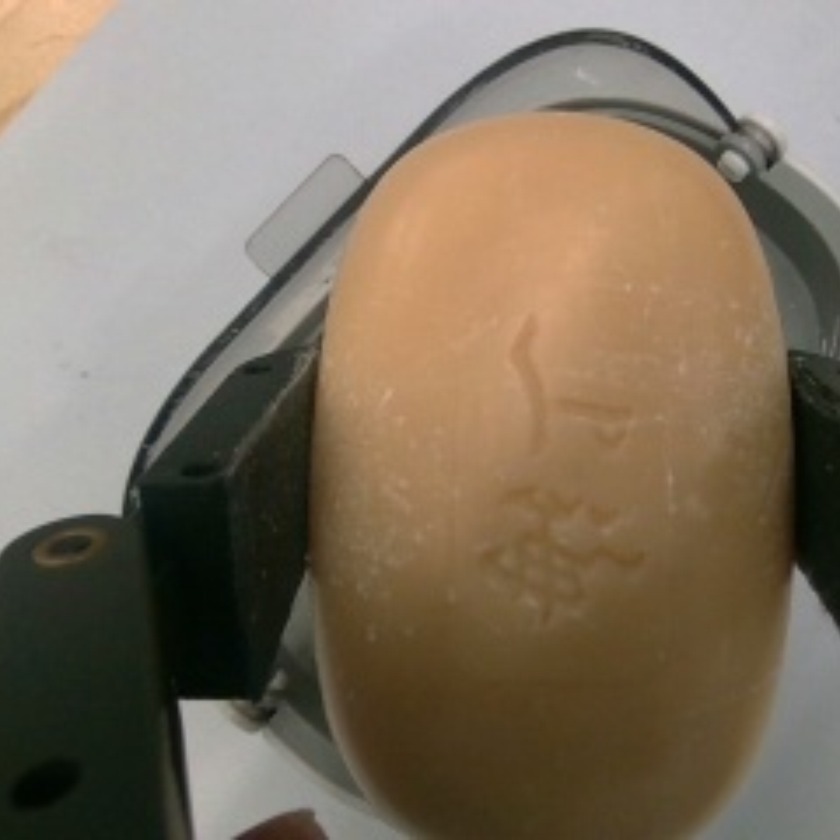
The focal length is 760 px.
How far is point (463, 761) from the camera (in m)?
0.079
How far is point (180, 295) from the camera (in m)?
0.176
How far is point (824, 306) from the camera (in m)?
0.126
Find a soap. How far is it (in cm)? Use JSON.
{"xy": [551, 428], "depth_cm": 7.9}
